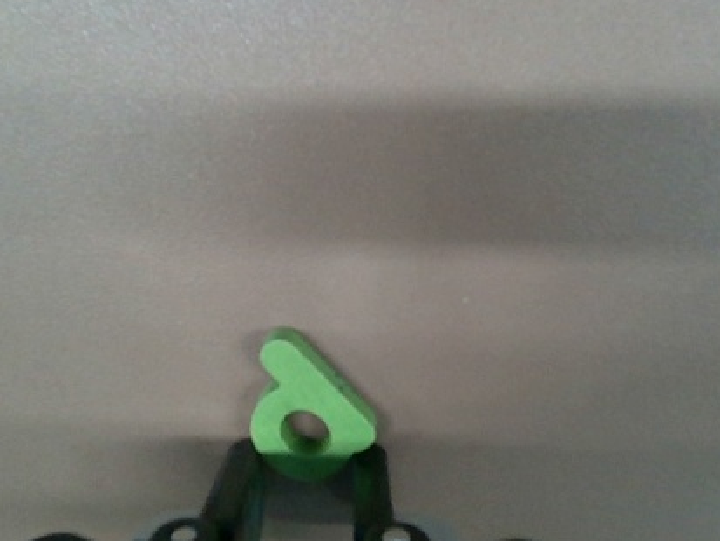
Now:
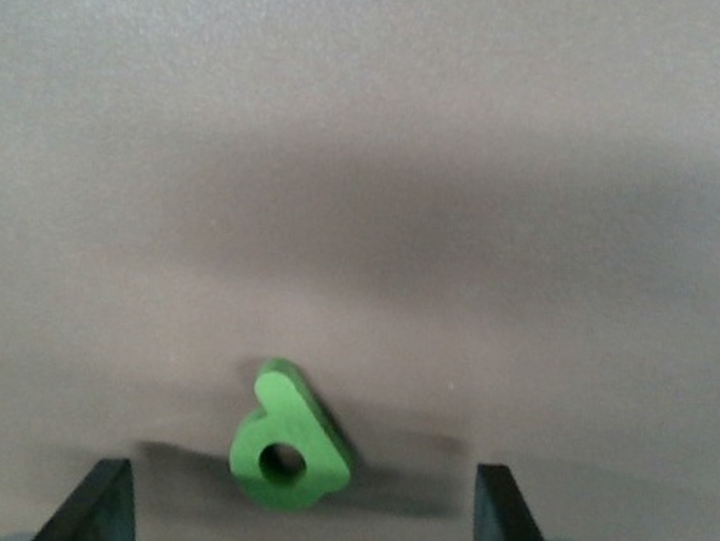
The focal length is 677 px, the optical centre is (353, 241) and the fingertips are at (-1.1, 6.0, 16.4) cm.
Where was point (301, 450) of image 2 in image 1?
[320, 415]
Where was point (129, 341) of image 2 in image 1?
[135, 327]
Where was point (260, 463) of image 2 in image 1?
[282, 433]
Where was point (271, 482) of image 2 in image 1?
[296, 451]
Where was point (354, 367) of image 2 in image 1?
[361, 323]
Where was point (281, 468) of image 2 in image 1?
[305, 435]
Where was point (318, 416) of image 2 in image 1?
[331, 378]
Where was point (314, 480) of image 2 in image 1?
[340, 442]
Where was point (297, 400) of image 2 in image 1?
[306, 366]
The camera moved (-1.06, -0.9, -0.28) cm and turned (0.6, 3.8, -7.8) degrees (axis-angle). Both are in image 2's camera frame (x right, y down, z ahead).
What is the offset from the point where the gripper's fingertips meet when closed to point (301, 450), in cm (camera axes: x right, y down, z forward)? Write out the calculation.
In image 1: (320, 415)
Lens distortion: small
With the camera's turn undone = (320, 415) rotated by (-0.6, -3.8, 7.8) degrees = (251, 415)
Disparity in x = 251 - 301 = -50 px
Pixels from centre = 251 - 353 = -102 px
Depth = (focal length * move right - pixels from centre * move ahead) / disparity = (677 * (-1.06) - (-102) * (-0.28)) / (-50) = (-717.62 - 28.56) / (-50) = -746.18 / (-50) = 14.9 cm
Right of the camera = (x - centre x) * depth / focal length = (301 - 353) * 14.9 / 677 = -1.1 cm
Down from the camera = (y - centre y) * depth / focal length = (450 - 241) * 14.9 / 677 = 4.6 cm
Offset = (right, down, depth) - fingertips = (-1.1, 4.6, 14.9) - (-1.1, 6.0, 16.4) = (0.0, -1.4, -1.5) cm
Between the fingers? maybe
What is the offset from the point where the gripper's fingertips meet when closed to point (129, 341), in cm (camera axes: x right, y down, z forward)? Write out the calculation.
In image 1: (135, 327)
Lens distortion: small
With the camera's turn undone = (135, 327) rotated by (-0.6, -3.8, 7.8) degrees = (74, 302)
Disparity in x = 74 - 129 = -55 px
Pixels from centre = 74 - 353 = -279 px
Depth = (focal length * move right - pixels from centre * move ahead) / disparity = (677 * (-1.06) - (-279) * (-0.28)) / (-55) = (-717.62 - 78.12) / (-55) = -795.74 / (-55) = 14.5 cm
Right of the camera = (x - centre x) * depth / focal length = (129 - 353) * 14.5 / 677 = -4.8 cm
Down from the camera = (y - centre y) * depth / focal length = (341 - 241) * 14.5 / 677 = 2.1 cm
Offset = (right, down, depth) - fingertips = (-4.8, 2.1, 14.5) - (-1.1, 6.0, 16.4) = (-3.7, -3.9, -1.9) cm
Between the fingers? no
